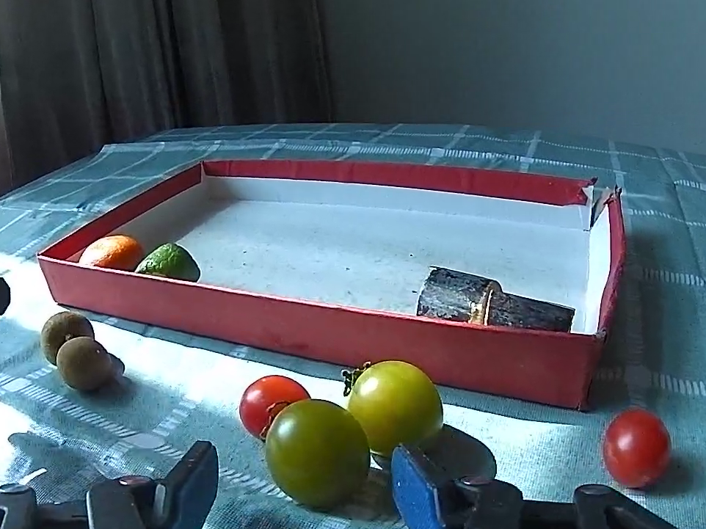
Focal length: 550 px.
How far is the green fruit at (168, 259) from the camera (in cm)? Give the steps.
Actual span: about 2.9 cm
Endpoints: (146, 256), (198, 265)
Apparent span = sqrt((198 - 146)^2 + (265 - 256)^2) = 53 px
Depth = focal length * actual span / apparent span = 550 * 2.9 / 53 = 30.1 cm
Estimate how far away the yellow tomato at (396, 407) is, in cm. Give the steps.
Actual span: about 3.1 cm
Endpoints: (371, 364), (418, 443)
Apparent span = sqrt((418 - 371)^2 + (443 - 364)^2) = 92 px
Depth = focal length * actual span / apparent span = 550 * 3.1 / 92 = 18.5 cm
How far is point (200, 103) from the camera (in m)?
1.113
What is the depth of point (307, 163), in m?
0.412
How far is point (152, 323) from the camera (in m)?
0.290
